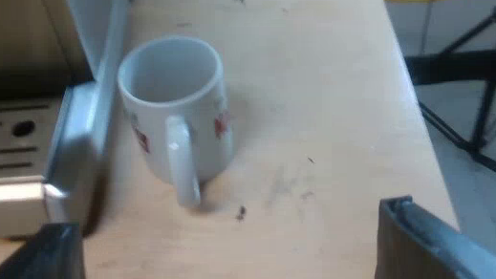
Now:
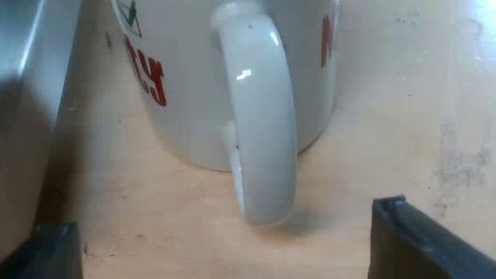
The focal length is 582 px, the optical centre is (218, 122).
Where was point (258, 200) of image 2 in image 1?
[181, 194]
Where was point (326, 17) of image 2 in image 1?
[215, 119]
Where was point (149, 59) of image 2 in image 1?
[142, 135]
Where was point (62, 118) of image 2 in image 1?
[103, 157]
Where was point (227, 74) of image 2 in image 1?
[168, 145]
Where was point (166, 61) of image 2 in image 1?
[149, 136]
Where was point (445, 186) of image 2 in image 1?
[274, 193]
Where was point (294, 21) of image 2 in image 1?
[201, 122]
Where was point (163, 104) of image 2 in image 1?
[148, 152]
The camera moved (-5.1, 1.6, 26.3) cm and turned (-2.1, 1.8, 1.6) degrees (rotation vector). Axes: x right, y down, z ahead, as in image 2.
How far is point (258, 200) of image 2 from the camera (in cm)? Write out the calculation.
In image 1: (181, 194)
Lens distortion: small
Without the rotation = (181, 194) rotated by (2.1, -1.8, -1.6) degrees = (165, 174)
Disparity in x = 165 - 258 = -93 px
Pixels from centre = 165 - 218 = -53 px
Depth = (focal length × move right - pixels from centre × move ahead) / disparity = (582 × (-5.1) - (-53) × 26.3) / (-93) = (-2968.2 - (-1393.9)) / (-93) = -1574.3 / (-93) = 16.9 cm
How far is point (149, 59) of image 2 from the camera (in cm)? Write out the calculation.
In image 1: (142, 135)
Lens distortion: small
Without the rotation = (142, 135) rotated by (2.1, -1.8, -1.6) degrees = (123, 116)
Disparity in y = 116 - 59 = 57 px
Pixels from centre = 116 - 122 = -6 px
Depth = (focal length × move down - pixels from centre × move ahead) / disparity = (582 × 1.6 - (-6) × 26.3) / 57 = (931.2 - (-157.8)) / 57 = 1089 / 57 = 19.1 cm
